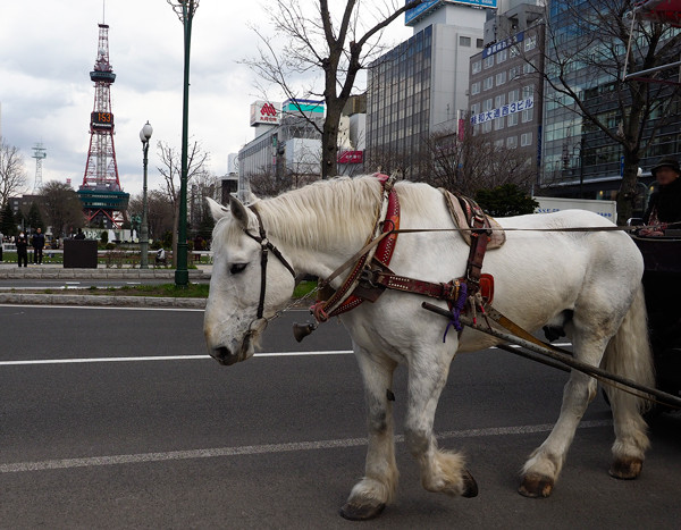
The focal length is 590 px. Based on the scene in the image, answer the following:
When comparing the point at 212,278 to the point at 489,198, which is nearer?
the point at 212,278

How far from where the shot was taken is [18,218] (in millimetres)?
77312

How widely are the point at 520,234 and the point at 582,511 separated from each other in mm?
1671

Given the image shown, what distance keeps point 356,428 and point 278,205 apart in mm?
2290

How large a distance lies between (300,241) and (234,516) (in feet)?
5.16

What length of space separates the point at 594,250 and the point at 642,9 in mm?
3096

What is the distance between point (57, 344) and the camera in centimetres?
809

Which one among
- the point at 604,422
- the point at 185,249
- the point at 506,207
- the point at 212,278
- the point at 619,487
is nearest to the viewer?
the point at 212,278

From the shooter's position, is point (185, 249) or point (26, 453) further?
point (185, 249)

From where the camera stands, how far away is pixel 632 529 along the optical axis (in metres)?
3.22

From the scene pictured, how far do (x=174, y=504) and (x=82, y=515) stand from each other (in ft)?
1.60

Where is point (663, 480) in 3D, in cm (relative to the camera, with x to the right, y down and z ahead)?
(212, 142, 390)

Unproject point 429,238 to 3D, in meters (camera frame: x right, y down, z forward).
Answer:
(0.50, -0.15, 3.33)

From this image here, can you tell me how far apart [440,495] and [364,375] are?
37.1 inches

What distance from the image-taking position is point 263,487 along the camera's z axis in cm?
368

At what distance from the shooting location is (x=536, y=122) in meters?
62.8

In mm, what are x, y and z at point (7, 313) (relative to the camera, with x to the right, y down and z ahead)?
(-6267, 918, 11148)

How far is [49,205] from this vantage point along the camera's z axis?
78000 mm

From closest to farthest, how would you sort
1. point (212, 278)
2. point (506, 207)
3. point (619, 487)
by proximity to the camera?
point (212, 278) → point (619, 487) → point (506, 207)

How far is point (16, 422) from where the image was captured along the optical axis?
189 inches

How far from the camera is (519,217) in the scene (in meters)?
4.07

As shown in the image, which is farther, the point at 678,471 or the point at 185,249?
the point at 185,249

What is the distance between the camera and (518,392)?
19.7 ft
